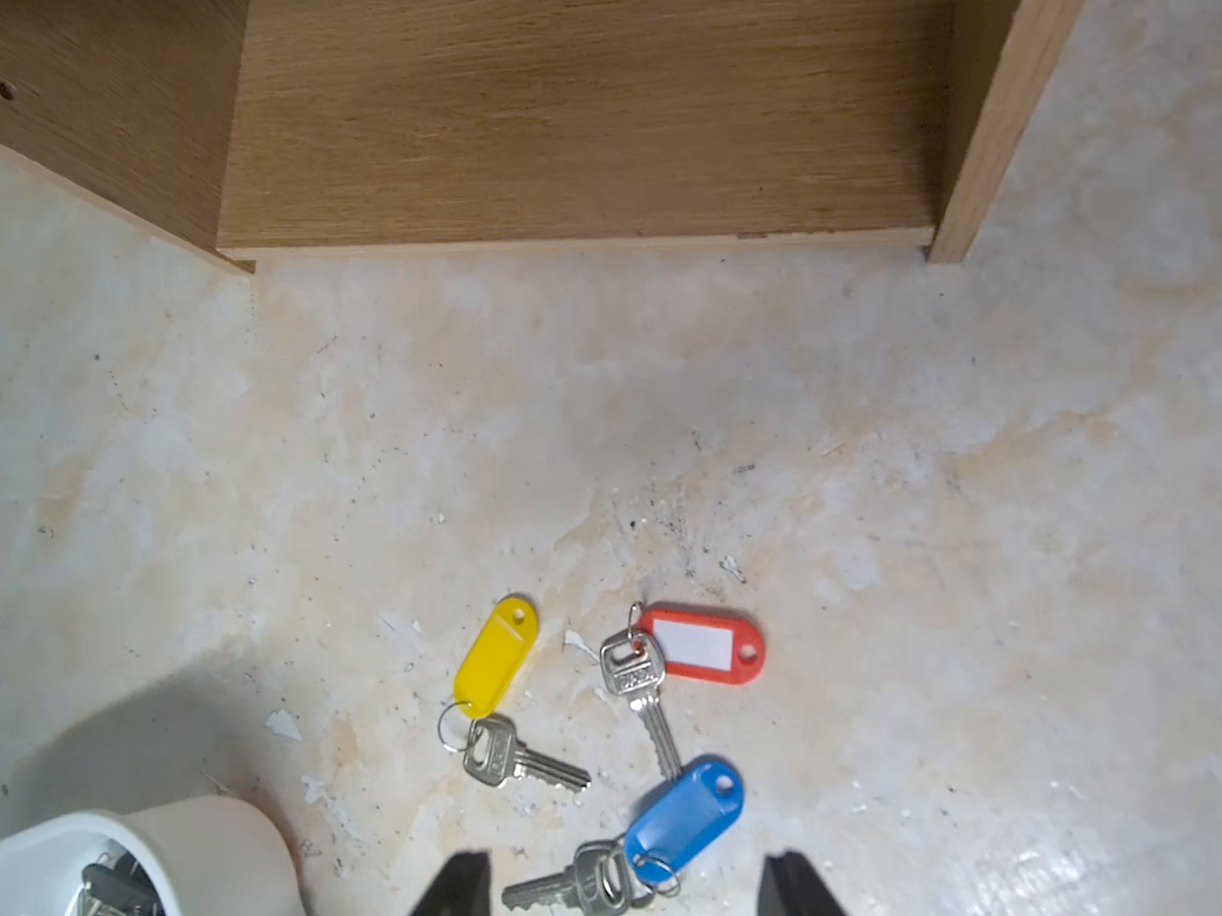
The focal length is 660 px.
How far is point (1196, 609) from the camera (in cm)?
20.2
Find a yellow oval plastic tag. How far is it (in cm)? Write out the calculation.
Location: (508, 636)
Edge pixels: (465, 713), (527, 601)
Span in pixels = √((527 − 465)² + (713 − 601)²) = 128 px
Real span ≈ 4.9 cm
Depth = focal length × real span / span in pixels = 660 × 4.9 / 128 = 25.3 cm
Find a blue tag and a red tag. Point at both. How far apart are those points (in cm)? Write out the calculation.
Blue tag: at (699, 804), depth ≈ 23.6 cm
Red tag: at (712, 644), depth ≈ 24.0 cm
Offset across the image ≈ 5.3 cm
Depth offset = 24.0 − 23.6 = 0.4 cm
Total distance = √(offset across the image² + depth offset²) = √(5.3² + 0.4²) = 5.3 cm
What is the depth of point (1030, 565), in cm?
21.5
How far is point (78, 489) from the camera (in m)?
0.346
